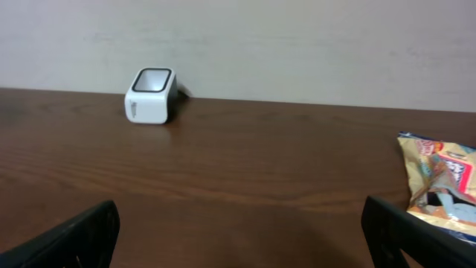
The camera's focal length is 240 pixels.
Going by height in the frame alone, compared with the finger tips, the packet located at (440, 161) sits higher.
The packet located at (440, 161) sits 38.7 centimetres from the gripper's fingertips.
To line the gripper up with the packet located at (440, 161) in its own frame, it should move 29.4 centimetres right and 10.9 centimetres down.
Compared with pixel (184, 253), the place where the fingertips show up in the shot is higher.
